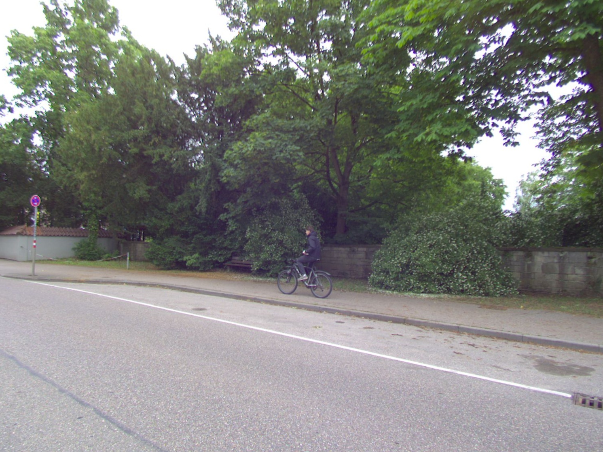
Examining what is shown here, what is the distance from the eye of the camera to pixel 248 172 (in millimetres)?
13055

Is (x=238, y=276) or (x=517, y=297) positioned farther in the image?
(x=238, y=276)

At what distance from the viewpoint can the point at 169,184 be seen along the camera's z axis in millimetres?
18402

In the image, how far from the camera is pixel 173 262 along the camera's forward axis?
1767cm

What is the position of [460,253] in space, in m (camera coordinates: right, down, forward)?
(4.27, 0.72, 11.33)

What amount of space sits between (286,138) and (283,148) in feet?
1.69

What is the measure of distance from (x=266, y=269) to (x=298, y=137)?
218 inches

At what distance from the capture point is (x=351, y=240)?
16430mm

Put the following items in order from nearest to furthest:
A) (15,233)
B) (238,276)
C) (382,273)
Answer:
(382,273) → (238,276) → (15,233)

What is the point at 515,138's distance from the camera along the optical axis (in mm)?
12357

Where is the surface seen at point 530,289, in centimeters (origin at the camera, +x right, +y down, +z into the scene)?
(674, 182, 1255)

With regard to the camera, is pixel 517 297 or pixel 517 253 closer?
pixel 517 297

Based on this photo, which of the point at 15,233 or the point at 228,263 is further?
the point at 15,233

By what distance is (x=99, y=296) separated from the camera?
33.2 feet

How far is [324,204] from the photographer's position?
17721 mm

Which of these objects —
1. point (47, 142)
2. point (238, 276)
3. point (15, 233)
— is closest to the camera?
point (238, 276)

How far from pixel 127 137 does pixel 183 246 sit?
5.25 meters

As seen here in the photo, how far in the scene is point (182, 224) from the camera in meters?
19.4

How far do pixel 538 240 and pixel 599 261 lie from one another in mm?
1509

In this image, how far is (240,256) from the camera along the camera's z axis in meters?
17.7

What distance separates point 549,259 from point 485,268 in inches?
93.0

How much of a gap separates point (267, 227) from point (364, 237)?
12.7 feet

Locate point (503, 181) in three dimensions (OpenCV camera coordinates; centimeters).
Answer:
(2788, -602, 5851)
